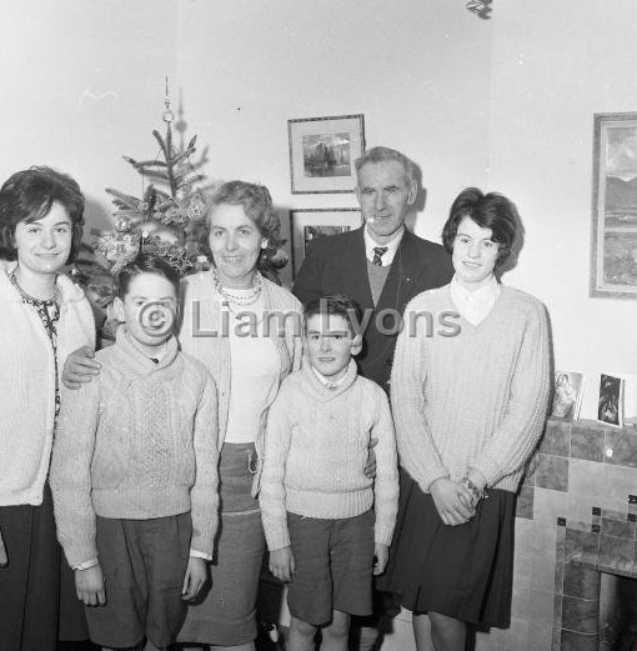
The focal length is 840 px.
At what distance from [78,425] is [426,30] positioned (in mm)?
2029

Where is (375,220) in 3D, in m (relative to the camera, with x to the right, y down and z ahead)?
(0.19, -0.34, 2.74)

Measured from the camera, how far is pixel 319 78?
3.55 m

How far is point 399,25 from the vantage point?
3.28 meters

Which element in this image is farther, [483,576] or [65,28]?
[65,28]

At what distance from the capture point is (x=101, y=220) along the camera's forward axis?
11.7 ft

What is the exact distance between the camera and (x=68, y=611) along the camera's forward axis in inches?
89.6

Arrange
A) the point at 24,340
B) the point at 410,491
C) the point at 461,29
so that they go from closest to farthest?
1. the point at 24,340
2. the point at 410,491
3. the point at 461,29

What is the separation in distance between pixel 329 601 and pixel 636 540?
1.02m

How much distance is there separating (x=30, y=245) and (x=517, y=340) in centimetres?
138

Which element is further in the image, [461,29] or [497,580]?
[461,29]

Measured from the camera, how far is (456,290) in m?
2.50

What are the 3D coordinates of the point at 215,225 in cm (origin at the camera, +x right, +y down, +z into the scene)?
(-29, -28, 238)

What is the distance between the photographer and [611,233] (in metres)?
2.71

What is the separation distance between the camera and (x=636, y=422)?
268 cm

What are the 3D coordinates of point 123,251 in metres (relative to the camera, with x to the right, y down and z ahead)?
(-0.71, -0.27, 3.03)

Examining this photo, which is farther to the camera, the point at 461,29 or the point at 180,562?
the point at 461,29

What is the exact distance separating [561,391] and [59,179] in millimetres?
1730

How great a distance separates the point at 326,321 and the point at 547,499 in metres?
1.04

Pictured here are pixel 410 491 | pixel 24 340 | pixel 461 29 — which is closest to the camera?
pixel 24 340

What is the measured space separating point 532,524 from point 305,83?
203 cm

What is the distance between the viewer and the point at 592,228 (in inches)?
108

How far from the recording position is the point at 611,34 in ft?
8.69
